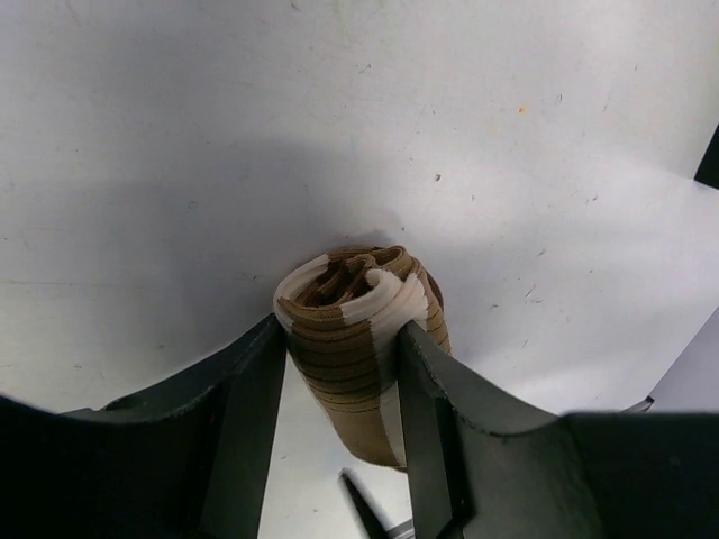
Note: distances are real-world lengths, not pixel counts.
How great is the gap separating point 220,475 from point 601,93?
206 millimetres

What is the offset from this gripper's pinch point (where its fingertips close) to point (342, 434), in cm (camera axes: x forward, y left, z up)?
(1.1, 0.0, -4.1)

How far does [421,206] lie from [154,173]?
94mm

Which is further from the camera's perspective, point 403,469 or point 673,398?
point 673,398

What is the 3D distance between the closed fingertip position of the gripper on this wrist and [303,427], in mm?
78

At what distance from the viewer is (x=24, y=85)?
86 millimetres

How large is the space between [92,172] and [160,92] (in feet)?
0.08

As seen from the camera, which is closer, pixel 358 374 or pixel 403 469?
pixel 358 374

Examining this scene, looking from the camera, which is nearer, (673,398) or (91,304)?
(91,304)

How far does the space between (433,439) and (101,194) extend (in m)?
0.09

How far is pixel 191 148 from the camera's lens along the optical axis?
0.359 ft

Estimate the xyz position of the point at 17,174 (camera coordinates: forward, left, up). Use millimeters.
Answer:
(93, 73, 21)

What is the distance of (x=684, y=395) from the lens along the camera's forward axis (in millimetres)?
637

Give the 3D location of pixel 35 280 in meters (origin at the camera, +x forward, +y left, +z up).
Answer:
(0.106, 0.079, -0.002)

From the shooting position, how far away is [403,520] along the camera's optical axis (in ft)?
1.14

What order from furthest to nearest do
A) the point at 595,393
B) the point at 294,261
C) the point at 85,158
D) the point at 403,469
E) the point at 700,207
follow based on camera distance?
1. the point at 595,393
2. the point at 700,207
3. the point at 403,469
4. the point at 294,261
5. the point at 85,158

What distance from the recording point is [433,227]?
0.18 m

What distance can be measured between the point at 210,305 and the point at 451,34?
0.11 m

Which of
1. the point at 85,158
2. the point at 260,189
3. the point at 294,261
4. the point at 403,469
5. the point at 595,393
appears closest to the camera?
the point at 85,158

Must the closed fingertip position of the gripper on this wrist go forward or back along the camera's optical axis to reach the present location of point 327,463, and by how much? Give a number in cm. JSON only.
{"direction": "forward", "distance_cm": 8.3}

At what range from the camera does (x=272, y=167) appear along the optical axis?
124 millimetres

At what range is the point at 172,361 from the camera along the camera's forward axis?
142 mm

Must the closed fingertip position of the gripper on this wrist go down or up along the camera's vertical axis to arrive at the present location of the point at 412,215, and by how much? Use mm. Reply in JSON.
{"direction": "up", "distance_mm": 39}

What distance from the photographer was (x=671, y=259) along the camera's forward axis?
0.36 metres

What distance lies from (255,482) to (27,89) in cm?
10.0

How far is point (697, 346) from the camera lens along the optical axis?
0.62 meters

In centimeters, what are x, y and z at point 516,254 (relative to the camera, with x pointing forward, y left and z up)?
(22.2, -8.0, 0.9)
